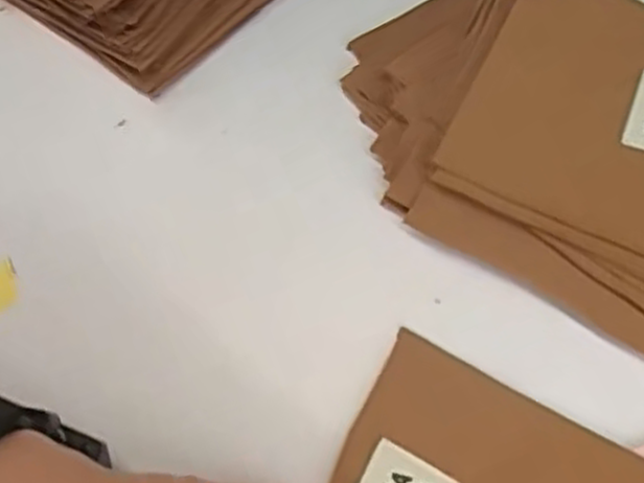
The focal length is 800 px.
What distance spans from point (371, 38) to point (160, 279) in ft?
0.70

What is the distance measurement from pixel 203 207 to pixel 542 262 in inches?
7.22

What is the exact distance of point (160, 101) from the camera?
1.563ft

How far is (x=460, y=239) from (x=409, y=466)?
0.12 meters

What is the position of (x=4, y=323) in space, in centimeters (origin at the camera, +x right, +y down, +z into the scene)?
(-16.2, 4.2, 40.0)

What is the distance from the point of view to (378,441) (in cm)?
39.5

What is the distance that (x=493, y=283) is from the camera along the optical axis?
1.453ft

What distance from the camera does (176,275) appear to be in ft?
1.44

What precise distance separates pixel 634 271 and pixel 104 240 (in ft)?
0.91

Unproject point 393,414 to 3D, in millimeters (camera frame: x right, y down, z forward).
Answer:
(32, 80, 405)

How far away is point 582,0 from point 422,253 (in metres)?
0.20

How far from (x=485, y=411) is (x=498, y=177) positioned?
11.6cm

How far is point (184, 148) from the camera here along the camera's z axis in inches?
18.41

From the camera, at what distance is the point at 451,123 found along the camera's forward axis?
17.49 inches

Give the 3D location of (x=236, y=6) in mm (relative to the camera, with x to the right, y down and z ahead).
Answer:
(-56, -155, 511)

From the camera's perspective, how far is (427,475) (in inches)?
15.41

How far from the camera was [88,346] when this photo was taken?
0.41 meters

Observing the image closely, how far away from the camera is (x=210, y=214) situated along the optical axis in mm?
456
